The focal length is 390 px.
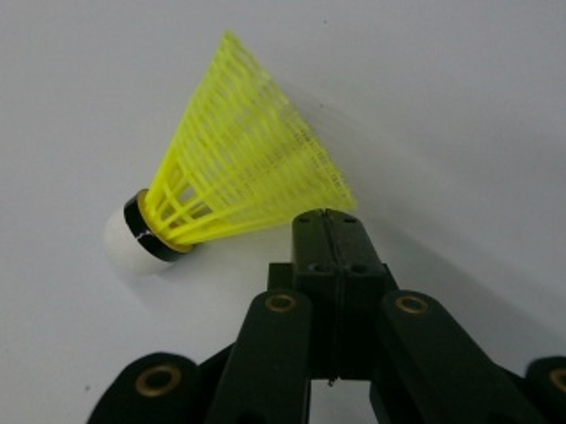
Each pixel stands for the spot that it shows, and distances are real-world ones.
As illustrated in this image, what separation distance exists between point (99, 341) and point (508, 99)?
0.170 m

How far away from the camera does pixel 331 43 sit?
0.163 m

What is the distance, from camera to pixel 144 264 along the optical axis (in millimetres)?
123

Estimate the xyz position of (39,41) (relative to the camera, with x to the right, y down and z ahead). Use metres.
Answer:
(-0.128, -0.090, 0.202)

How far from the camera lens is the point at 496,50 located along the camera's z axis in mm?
146

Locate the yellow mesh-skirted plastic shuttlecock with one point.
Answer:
(252,174)

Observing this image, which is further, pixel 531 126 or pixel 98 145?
pixel 98 145

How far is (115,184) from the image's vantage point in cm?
16.0

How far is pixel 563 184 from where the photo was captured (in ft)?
0.405

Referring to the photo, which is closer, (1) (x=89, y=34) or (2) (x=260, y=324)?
(2) (x=260, y=324)

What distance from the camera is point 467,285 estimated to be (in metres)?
0.119

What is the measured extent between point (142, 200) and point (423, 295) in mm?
91

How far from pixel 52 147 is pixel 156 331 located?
10.2cm

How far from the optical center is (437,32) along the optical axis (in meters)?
0.154

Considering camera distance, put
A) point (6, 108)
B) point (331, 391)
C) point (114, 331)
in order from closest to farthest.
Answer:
point (331, 391), point (114, 331), point (6, 108)

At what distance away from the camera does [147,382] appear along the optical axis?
0.056 meters

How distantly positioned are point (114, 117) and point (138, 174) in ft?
0.112

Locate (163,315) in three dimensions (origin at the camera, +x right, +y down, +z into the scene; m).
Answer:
(-0.042, 0.037, 0.135)
